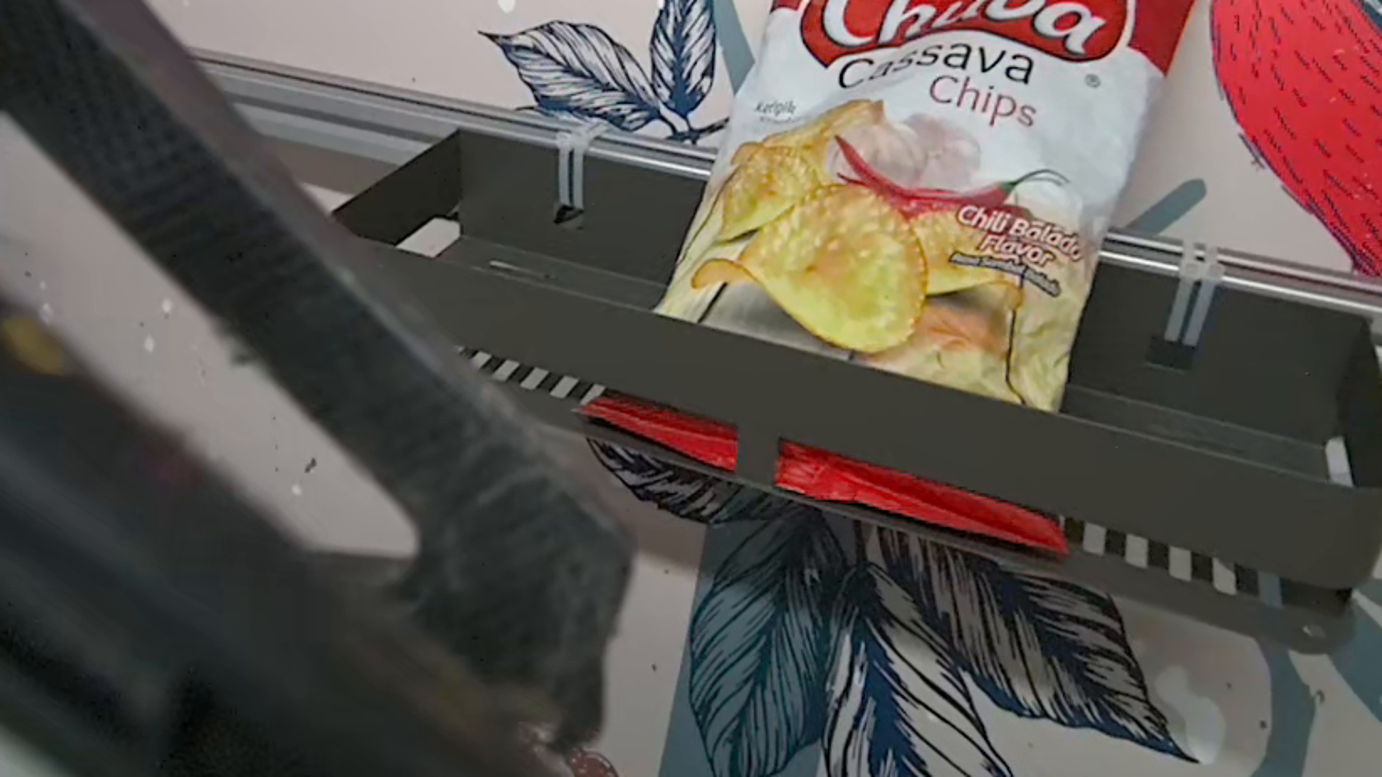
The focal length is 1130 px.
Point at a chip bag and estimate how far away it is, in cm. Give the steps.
Pixel: (963, 64)
Opposite edges: (759, 58), (1125, 185)
Span in the image = √((1125 − 759)² + (185 − 58)²) = 387 px
Actual span ≈ 16.0 cm
Depth = focal length × actual span / span in the image = 1130 × 16.0 / 387 = 46.7 cm
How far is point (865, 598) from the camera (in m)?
0.59
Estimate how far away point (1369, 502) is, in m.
0.34
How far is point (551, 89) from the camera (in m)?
0.62
